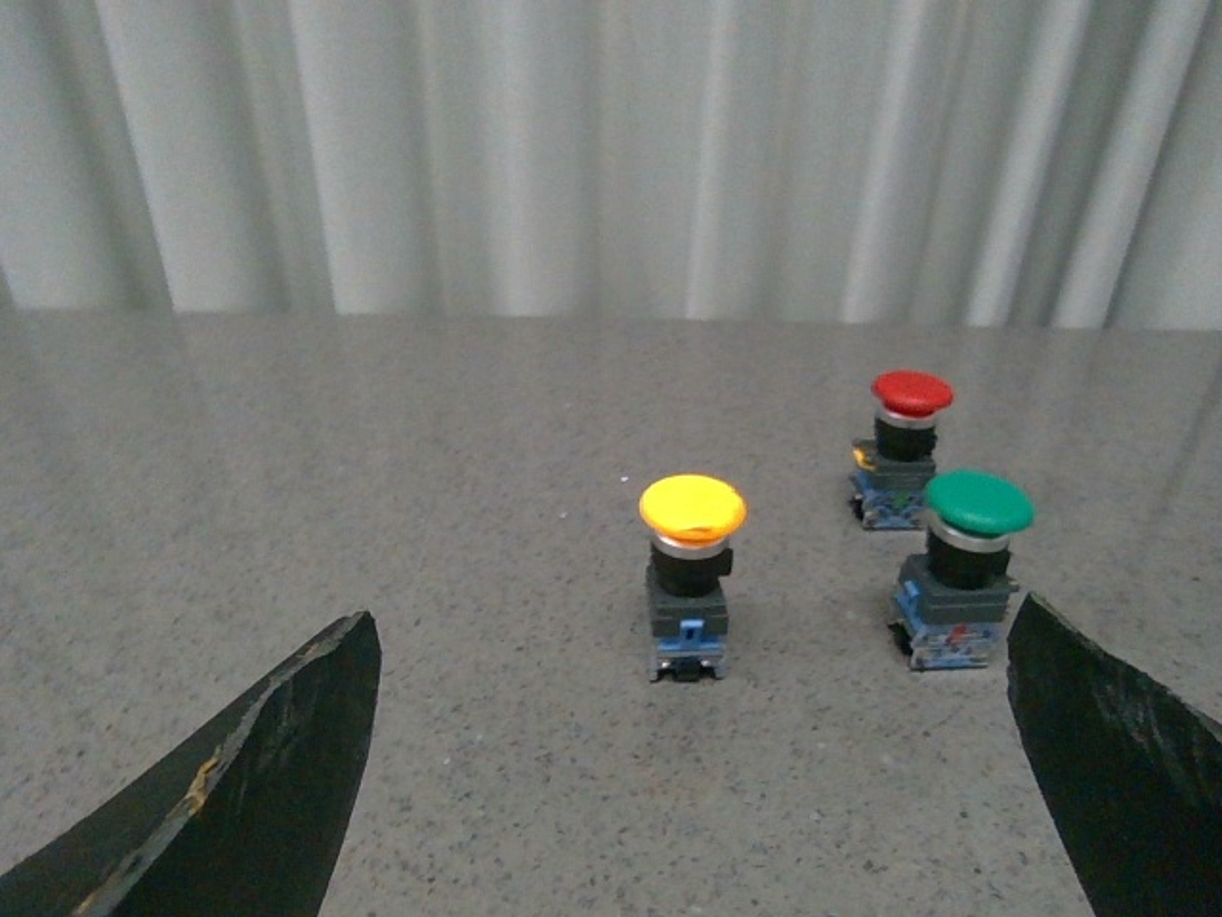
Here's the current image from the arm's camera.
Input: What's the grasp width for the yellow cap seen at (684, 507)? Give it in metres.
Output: It measures about 0.04 m.
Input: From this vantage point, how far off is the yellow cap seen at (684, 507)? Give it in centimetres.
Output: 27 cm.
